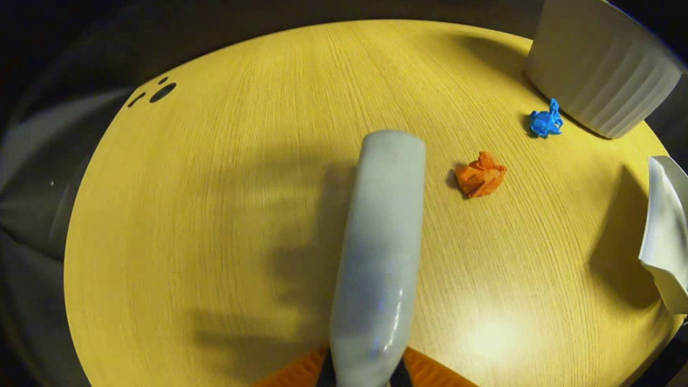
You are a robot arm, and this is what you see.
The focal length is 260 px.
1. Depth to the surface at (386, 160), please. I need it in millimetres. Tell me briefly.
121 mm from the camera.
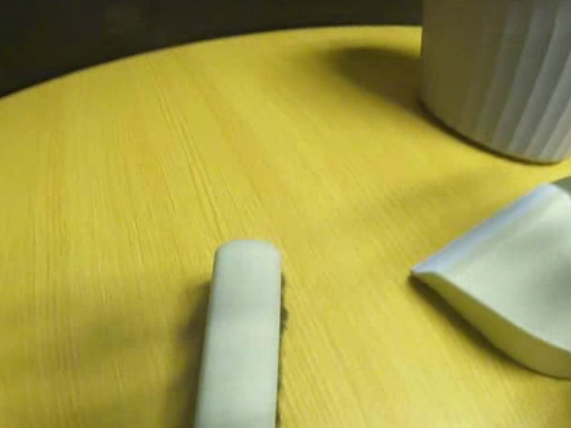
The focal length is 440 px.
2. Depth to the surface at (220, 371), please. I need it in millimetres. Tell me briefly.
157 mm from the camera.
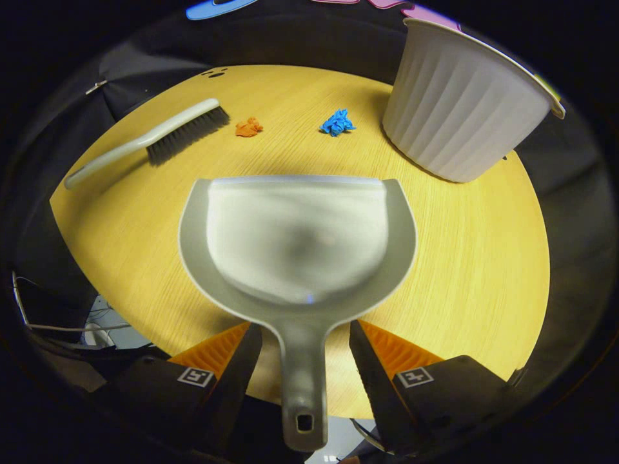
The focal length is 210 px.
3. Depth to the surface at (364, 162), please. I need it in millimetres. Tell me briefly.
240 mm from the camera.
